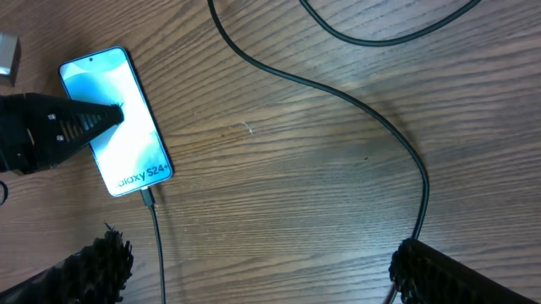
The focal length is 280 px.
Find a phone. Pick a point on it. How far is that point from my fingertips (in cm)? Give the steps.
Where the fingertips would meet: pixel (267, 251), depth: about 9.5 cm
Phone: pixel (98, 77), depth: about 31.3 cm
Forward = object depth - fingertip depth = 31.3 - 9.5 = 21.8 cm
Right of the fingertips: about -19.5 cm
Down from the fingertips: about -12.0 cm
Distance = sqrt(forward^2 + right^2 + down^2) = sqrt(21.8^2 + (-19.5)^2 + (-12.0)^2) = 31.6 cm
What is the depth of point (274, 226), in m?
0.298
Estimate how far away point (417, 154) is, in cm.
23.2
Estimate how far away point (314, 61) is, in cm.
24.3
